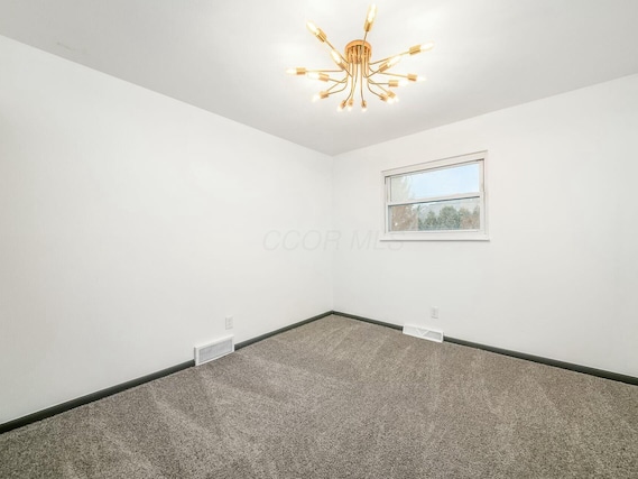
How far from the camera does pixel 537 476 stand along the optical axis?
1.16 metres

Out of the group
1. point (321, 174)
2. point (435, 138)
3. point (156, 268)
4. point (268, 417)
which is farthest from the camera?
point (321, 174)

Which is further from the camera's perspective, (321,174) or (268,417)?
(321,174)

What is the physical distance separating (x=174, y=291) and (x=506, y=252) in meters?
3.16

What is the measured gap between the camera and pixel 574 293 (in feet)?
6.65

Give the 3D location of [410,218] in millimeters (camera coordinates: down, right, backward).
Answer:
(-274, 1194, -3147)

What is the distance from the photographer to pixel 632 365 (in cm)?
181

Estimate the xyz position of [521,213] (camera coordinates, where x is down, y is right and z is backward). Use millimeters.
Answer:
(-247, 1949, -2281)

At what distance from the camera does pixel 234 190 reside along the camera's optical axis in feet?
9.03

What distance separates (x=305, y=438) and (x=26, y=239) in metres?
2.13

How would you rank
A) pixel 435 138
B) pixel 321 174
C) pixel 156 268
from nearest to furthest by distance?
1. pixel 156 268
2. pixel 435 138
3. pixel 321 174

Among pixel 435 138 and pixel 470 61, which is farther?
pixel 435 138

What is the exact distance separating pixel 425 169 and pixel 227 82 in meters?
2.27

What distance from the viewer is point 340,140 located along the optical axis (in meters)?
3.27

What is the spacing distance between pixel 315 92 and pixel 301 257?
6.52 ft

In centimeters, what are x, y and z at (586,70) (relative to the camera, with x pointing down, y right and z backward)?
(-127, 202, -176)

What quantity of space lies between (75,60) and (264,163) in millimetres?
1609

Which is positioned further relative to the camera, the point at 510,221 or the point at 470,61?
the point at 510,221

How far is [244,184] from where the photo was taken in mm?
2844

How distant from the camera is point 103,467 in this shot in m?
1.35

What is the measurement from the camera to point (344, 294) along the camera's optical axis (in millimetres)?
3723

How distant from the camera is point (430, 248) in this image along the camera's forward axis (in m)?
2.90

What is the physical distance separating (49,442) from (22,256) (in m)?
1.11
